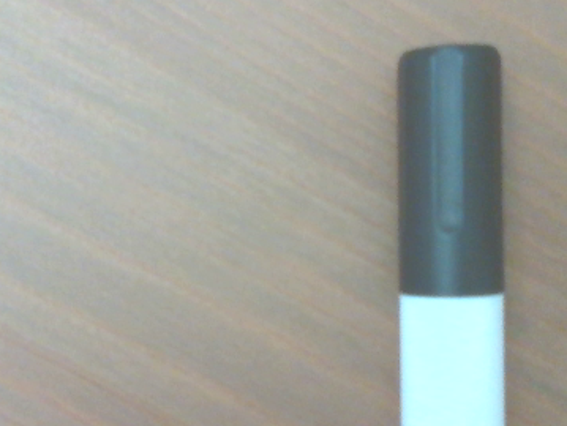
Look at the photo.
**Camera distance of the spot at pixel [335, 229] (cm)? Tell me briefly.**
16 cm or so.

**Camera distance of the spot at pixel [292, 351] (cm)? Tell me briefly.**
16 cm or so.

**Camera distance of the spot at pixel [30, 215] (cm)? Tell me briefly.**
16 cm or so.

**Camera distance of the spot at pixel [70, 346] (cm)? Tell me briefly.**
16 cm or so.

